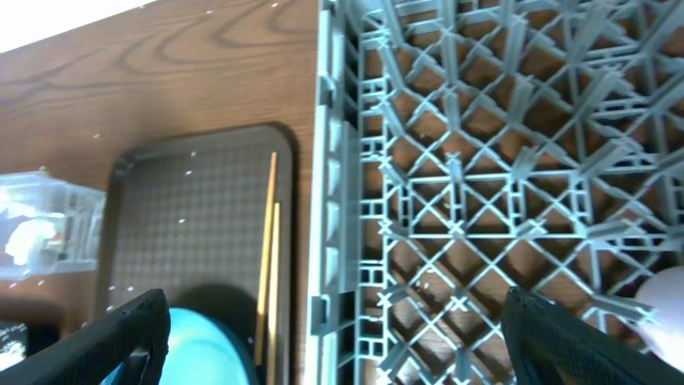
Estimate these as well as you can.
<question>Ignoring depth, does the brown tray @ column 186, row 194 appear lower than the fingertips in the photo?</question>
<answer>Nope.</answer>
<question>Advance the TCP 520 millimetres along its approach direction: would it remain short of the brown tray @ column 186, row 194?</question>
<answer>nope</answer>
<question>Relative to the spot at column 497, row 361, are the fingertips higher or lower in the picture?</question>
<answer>In the picture, the fingertips appear higher than the spot at column 497, row 361.</answer>
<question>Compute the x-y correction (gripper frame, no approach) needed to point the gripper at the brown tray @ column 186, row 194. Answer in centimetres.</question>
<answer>It's 20.4 centimetres to the left and 12.3 centimetres down.</answer>
